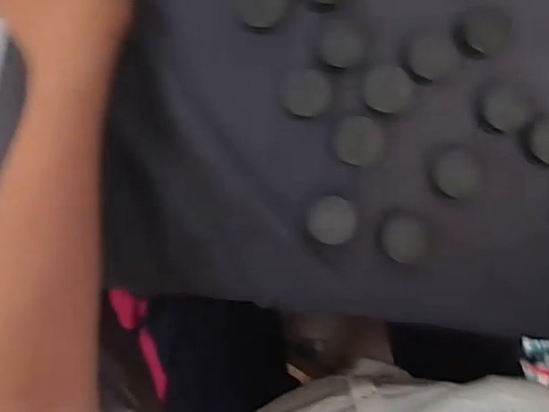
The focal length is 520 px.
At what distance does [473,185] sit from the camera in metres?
0.36

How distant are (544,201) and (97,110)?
30.7 cm

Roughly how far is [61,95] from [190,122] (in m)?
0.09

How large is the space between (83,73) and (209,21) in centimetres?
9.6

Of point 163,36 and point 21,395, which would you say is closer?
point 21,395

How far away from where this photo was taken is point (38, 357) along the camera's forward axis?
261 mm

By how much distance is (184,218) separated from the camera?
14.10 inches

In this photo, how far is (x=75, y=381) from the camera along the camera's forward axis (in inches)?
10.68

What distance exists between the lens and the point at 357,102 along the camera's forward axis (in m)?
0.36

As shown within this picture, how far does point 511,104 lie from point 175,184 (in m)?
0.24

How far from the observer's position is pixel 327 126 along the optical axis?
0.36m

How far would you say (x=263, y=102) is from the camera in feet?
1.18

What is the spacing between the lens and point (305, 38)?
1.191 ft

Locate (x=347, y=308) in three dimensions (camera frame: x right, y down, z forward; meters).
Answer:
(0.050, 0.071, 0.355)

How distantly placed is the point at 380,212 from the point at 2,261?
23.6 centimetres

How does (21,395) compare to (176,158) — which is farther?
(176,158)

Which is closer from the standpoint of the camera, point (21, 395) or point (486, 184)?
point (21, 395)

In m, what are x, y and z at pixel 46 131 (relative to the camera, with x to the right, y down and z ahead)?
(-0.133, -0.044, 0.301)

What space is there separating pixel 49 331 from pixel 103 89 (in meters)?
0.15

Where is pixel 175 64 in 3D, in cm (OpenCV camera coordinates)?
(-6.9, -9.9, 35.9)

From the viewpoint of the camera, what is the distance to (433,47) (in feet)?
1.21
